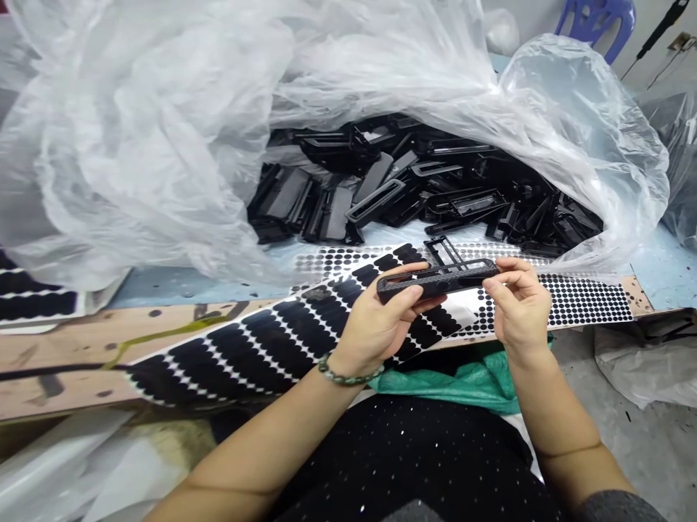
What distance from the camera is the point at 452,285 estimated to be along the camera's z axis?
8.76 inches

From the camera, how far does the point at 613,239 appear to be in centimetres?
27.9

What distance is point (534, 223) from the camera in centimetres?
35.7

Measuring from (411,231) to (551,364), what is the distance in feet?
1.213

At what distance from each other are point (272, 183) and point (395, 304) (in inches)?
15.64

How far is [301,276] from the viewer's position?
46.1 centimetres

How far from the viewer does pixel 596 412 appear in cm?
68.6

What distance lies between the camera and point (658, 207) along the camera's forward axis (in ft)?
0.838

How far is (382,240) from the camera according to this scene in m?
0.467

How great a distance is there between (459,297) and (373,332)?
0.189 m

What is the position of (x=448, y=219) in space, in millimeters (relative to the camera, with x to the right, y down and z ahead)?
(164, -105, 421)

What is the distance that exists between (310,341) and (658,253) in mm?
772

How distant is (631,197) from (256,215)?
2.367 ft

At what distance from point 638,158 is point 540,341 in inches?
21.83

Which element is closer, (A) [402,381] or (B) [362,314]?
(B) [362,314]

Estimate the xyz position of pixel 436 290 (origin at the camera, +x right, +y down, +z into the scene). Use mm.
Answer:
(78, 40, 232)

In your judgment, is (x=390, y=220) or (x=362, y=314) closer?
(x=362, y=314)

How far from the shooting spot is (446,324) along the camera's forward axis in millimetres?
355

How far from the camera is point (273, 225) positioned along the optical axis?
49.7 cm

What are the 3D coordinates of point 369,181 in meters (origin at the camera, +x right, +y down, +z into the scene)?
(0.031, -0.180, 0.447)
